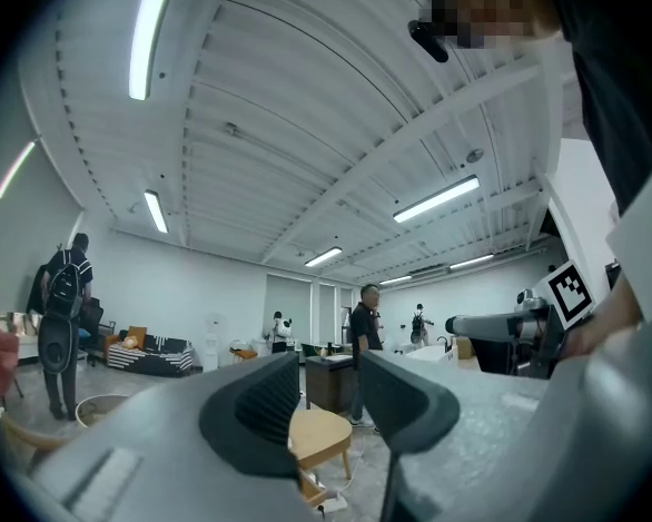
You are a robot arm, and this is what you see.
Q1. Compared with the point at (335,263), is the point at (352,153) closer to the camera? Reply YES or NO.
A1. YES

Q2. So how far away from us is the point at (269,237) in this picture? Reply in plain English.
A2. The point at (269,237) has a depth from the camera of 338 centimeters.

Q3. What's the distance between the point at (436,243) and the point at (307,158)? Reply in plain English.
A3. The vector from the point at (436,243) to the point at (307,158) has a length of 332 centimeters.

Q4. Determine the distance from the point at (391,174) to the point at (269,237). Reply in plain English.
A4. Straight-line distance, the point at (391,174) to the point at (269,237): 255 centimeters.

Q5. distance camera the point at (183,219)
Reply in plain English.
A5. The camera sees the point at (183,219) at a depth of 248 centimeters.

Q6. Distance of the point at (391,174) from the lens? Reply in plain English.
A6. The camera's distance to the point at (391,174) comes out to 185 centimeters.

